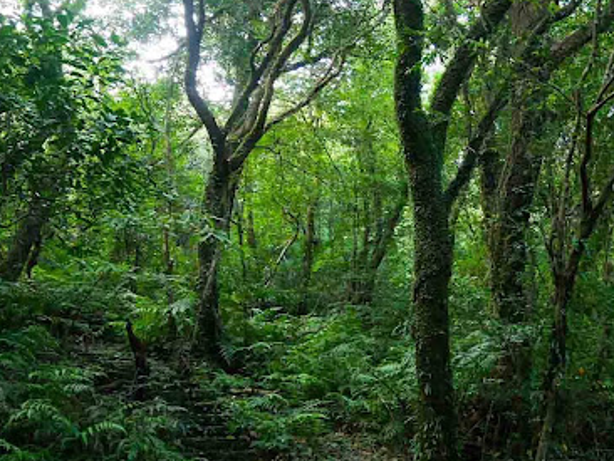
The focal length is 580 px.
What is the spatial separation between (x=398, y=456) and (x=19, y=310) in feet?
15.2

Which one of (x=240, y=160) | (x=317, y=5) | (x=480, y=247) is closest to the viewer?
(x=480, y=247)

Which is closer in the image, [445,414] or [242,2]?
[445,414]

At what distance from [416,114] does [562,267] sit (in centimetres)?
210

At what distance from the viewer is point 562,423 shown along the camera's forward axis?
5955mm

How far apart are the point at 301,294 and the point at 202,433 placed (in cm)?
616

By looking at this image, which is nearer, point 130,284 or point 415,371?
point 415,371

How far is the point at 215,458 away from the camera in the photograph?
628cm

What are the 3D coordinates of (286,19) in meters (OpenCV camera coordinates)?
(-0.32, -3.53, 9.77)

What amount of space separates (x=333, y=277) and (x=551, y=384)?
820 centimetres

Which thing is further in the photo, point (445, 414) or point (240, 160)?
point (240, 160)

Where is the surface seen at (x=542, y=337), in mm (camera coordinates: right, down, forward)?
(2466, 1121, 5803)

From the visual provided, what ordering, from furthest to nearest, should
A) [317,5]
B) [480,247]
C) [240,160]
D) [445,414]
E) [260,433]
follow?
[317,5], [240,160], [480,247], [260,433], [445,414]

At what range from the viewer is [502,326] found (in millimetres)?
6093

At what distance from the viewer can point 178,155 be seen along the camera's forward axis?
577 inches

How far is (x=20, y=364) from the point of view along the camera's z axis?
5.61 m

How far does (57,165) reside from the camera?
6.45 meters

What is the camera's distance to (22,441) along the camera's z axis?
467 centimetres

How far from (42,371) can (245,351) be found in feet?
14.1

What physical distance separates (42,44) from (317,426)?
17.0ft

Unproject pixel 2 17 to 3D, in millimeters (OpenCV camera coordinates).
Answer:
(-3099, -2179, 6220)

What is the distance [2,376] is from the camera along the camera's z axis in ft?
17.8

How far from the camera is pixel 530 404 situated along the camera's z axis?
19.7 ft
